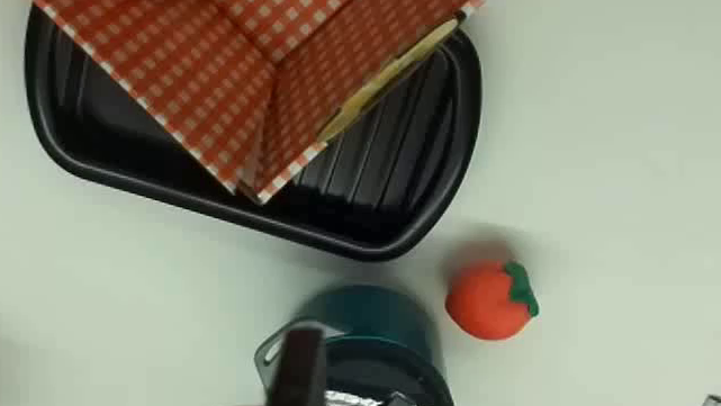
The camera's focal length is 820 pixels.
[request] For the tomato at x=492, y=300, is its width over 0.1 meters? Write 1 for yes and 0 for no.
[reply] 0
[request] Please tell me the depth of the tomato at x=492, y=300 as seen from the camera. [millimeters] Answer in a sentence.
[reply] The tomato at x=492, y=300 lies at roughly 506 millimeters from the camera.
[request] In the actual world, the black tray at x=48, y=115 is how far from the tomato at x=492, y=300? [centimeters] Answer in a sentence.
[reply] The Euclidean distance from the black tray at x=48, y=115 to the tomato at x=492, y=300 measures 28.4 centimeters.
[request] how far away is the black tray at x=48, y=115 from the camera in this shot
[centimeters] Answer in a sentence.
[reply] The black tray at x=48, y=115 appears at a camera distance of 48.0 centimeters.
